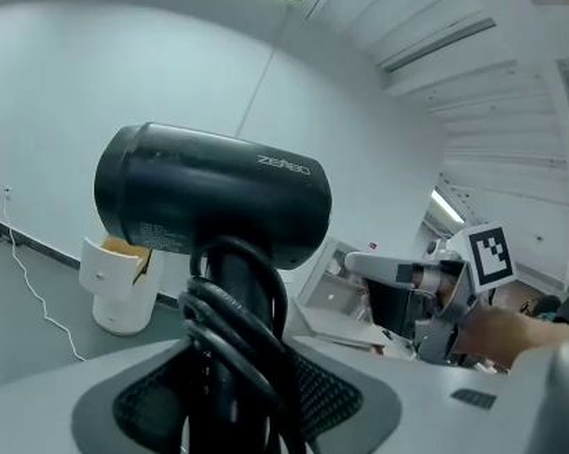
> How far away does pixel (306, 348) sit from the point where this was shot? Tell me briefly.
Close to 3.7 inches.
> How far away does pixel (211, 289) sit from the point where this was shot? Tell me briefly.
Close to 3.6 inches.
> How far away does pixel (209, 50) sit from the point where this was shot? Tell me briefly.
Close to 46.1 inches.
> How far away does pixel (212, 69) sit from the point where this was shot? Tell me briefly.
Close to 47.7 inches.
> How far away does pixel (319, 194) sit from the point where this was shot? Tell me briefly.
Close to 4.9 inches.
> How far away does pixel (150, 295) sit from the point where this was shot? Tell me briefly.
Close to 40.1 inches.
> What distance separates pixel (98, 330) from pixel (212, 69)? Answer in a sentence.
I get 74.3 inches.
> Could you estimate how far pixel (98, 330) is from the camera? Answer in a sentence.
The depth is 33.5 inches.
